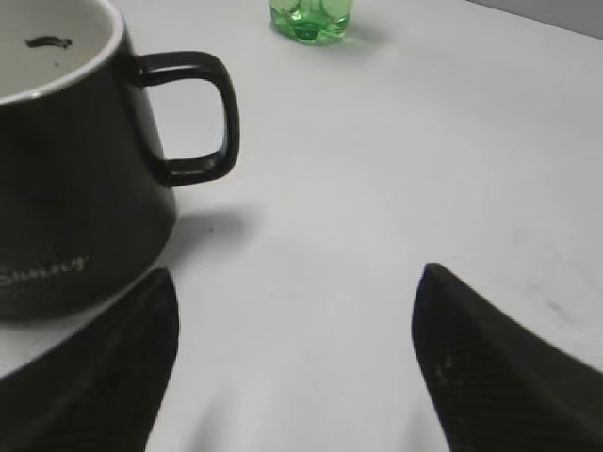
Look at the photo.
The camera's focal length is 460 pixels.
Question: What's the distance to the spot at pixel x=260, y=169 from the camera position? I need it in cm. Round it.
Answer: Maybe 24 centimeters.

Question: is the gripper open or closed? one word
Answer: open

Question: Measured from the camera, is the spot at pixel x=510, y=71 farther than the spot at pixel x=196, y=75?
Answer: yep

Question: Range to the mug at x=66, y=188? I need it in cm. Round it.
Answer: Estimated at 13 centimeters.

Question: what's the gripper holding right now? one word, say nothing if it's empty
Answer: nothing

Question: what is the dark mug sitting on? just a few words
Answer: a white surface

